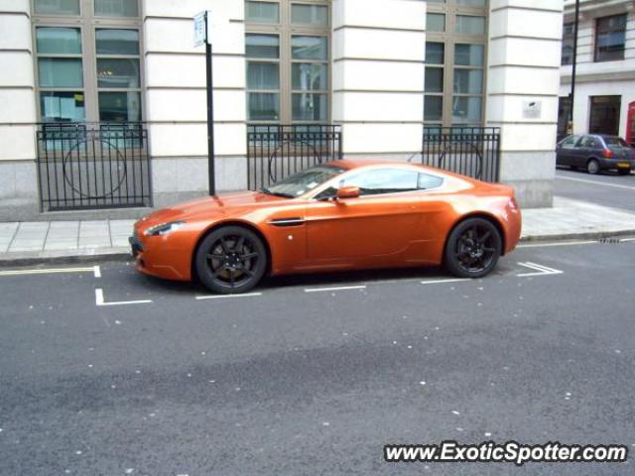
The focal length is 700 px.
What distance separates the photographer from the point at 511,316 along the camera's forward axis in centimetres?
677

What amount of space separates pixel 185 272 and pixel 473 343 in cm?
317

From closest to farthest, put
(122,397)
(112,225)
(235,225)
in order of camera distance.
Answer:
(122,397), (235,225), (112,225)

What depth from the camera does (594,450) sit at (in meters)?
3.94

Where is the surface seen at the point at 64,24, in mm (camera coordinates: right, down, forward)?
(-4455, -3772, 12266)

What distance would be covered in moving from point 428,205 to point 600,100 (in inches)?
1211

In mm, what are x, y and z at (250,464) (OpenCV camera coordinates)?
(-361, 1221, 3744)

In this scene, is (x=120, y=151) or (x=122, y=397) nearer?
(x=122, y=397)

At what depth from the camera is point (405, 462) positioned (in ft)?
12.5

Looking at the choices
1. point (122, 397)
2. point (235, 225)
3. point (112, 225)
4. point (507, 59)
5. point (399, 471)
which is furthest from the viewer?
point (507, 59)

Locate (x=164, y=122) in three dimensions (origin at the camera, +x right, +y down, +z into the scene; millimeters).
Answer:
(-2668, -2012, 12102)

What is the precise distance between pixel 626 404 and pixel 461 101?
1146 cm

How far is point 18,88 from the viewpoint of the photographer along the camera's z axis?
1145cm

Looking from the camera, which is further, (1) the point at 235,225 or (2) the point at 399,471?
(1) the point at 235,225

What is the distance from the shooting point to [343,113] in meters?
13.1

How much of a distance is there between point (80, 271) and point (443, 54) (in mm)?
9425

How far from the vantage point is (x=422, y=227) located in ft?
26.9

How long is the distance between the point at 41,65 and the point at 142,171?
2523 millimetres

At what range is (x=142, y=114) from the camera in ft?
42.6

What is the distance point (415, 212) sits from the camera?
817cm

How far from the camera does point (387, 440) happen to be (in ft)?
13.3

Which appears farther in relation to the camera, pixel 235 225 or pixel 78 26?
pixel 78 26

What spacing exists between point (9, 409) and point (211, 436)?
1391mm
